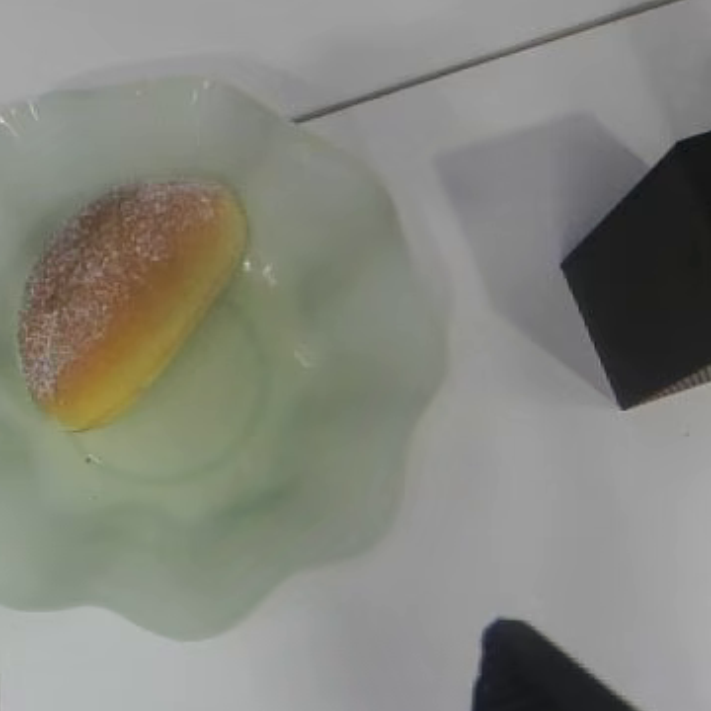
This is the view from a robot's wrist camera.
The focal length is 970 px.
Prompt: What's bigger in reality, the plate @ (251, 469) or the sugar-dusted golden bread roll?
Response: the plate

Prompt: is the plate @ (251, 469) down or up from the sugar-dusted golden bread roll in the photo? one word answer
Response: down

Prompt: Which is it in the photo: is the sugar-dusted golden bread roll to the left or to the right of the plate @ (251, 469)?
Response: left

